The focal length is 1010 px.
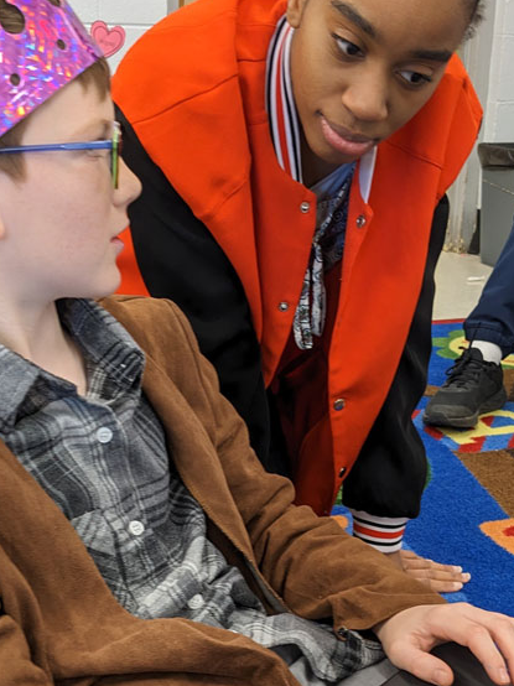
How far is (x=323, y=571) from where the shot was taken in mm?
870

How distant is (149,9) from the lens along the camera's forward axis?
3018 mm

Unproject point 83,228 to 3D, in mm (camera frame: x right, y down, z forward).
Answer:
(-126, -82, 744)

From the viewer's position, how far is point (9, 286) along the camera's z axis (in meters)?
0.74

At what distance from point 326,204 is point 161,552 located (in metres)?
0.57

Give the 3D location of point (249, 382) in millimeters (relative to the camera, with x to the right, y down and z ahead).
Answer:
(-9, 46, 1173)

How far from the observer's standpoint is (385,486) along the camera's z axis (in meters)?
1.31

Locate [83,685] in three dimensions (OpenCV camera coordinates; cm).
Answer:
(-12, 24, 68)

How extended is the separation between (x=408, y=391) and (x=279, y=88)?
1.43 ft

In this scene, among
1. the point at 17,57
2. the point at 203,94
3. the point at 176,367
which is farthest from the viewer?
the point at 203,94

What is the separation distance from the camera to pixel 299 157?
1.15 metres

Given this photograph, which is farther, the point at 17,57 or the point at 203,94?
the point at 203,94

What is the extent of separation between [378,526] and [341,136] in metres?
0.55

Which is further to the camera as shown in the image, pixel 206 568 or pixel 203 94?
pixel 203 94

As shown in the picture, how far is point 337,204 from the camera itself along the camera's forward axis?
1234mm

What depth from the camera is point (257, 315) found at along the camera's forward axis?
1.17 m

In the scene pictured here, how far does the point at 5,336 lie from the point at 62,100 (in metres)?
0.17

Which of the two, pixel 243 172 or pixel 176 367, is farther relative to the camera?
pixel 243 172

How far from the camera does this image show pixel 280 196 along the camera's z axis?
1.13m

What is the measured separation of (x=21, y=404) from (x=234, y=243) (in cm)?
46

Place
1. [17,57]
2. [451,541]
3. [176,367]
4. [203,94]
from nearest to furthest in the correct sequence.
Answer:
[17,57]
[176,367]
[203,94]
[451,541]

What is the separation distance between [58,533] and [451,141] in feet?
2.51

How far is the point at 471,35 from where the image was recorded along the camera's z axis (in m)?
1.05
